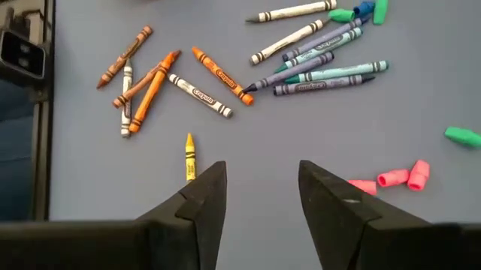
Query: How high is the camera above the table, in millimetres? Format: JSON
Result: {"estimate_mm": 221}
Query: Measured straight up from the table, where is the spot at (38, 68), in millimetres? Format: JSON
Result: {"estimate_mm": 19}
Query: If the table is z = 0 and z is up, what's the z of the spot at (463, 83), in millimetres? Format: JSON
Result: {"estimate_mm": 0}
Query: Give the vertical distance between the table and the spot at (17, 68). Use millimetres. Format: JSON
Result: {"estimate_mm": 38}
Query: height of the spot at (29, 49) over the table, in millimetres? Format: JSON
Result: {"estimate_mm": 30}
